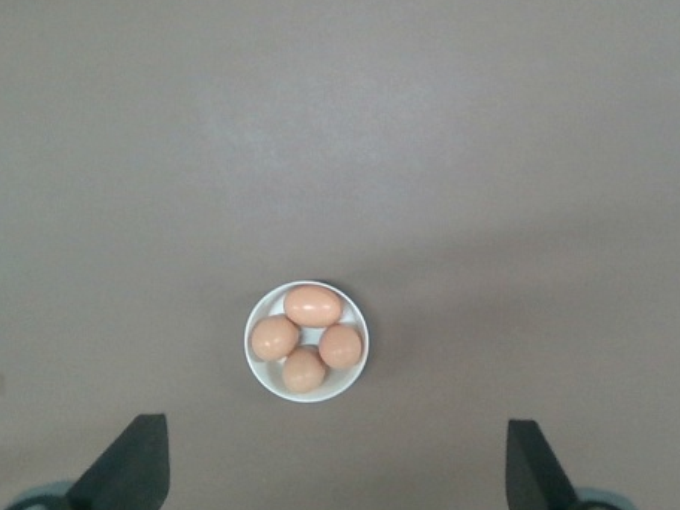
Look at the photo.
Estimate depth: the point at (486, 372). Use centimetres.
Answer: 61
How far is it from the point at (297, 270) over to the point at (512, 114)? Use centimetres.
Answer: 27
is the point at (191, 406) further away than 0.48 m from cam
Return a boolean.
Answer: true
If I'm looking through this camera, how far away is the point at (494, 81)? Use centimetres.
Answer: 57
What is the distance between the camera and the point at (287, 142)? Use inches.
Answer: 23
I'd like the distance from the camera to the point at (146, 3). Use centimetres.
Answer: 58
